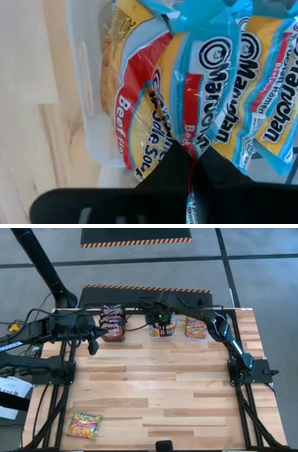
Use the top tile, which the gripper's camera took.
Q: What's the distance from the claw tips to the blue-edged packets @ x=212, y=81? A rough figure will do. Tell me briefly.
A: Close to 4 centimetres.
